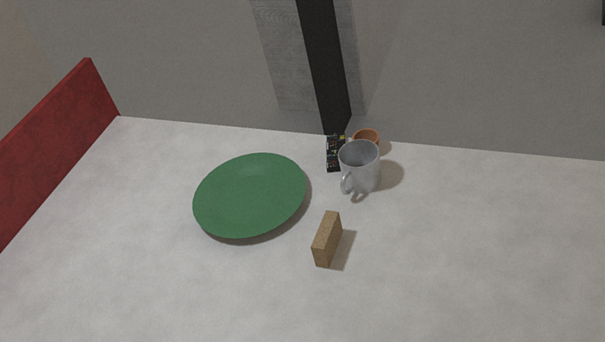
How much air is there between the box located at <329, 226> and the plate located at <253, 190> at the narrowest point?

76 mm.

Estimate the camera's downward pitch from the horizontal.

43°.

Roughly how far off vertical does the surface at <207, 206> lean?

68°.

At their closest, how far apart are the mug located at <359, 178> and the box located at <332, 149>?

7 mm.

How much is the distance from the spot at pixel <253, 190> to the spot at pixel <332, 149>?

193 mm.

